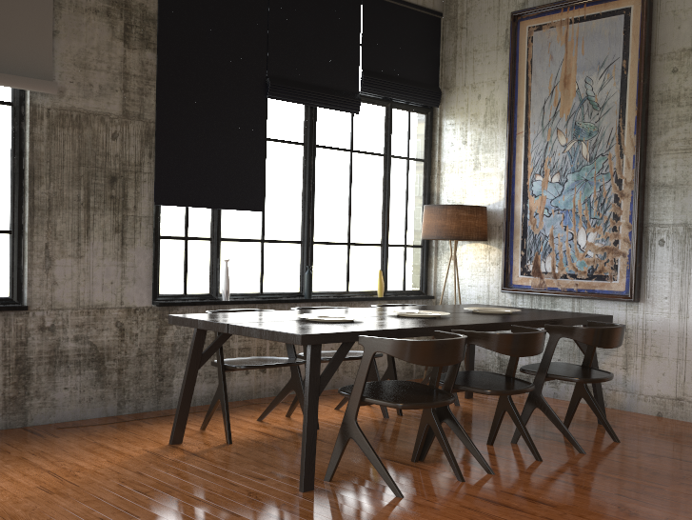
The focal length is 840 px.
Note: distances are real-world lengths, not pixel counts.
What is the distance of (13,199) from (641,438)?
18.4ft

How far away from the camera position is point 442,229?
9.22 m

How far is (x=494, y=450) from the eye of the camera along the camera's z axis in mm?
6525

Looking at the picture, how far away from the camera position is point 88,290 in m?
7.31

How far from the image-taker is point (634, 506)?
5.16 m

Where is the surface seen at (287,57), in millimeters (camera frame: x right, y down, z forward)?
(-591, -2064, 8700)

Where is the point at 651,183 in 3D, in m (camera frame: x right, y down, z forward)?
(2.99, -0.75, 8.21)

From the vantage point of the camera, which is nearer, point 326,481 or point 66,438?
point 326,481

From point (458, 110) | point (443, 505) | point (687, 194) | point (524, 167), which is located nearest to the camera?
point (443, 505)

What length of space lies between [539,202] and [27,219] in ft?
17.0

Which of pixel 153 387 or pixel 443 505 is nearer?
pixel 443 505

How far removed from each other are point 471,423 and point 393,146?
3681mm

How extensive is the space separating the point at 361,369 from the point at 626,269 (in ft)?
13.2

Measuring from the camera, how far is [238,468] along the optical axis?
5837 mm

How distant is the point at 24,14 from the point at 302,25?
292cm

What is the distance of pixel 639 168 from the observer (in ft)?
26.8

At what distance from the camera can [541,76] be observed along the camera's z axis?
9123 mm

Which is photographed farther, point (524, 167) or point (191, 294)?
point (524, 167)

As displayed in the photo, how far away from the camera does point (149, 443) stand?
6.50m

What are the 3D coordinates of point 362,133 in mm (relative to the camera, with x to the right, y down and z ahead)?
(184, -1418, 9542)

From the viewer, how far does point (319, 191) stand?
9146mm

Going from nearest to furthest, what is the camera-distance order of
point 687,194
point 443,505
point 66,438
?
point 443,505
point 66,438
point 687,194

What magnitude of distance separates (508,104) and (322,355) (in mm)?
3775
